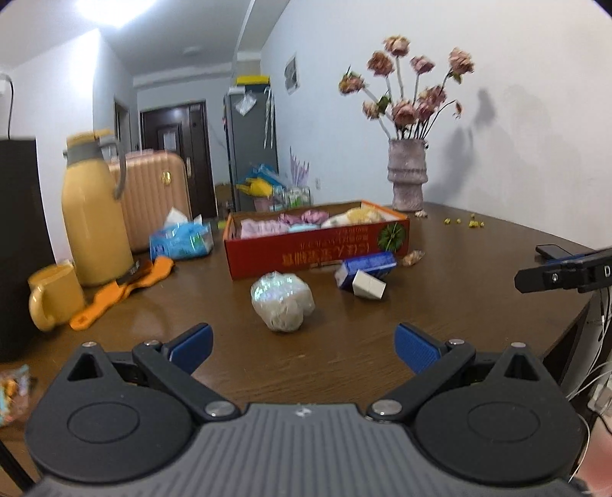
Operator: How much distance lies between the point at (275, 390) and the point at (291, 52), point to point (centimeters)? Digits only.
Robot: 279
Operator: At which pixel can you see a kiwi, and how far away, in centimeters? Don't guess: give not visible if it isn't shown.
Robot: not visible
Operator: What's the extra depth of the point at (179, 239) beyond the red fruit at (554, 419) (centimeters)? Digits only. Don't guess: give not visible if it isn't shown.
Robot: not visible
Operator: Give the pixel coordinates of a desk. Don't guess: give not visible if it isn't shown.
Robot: (459, 306)
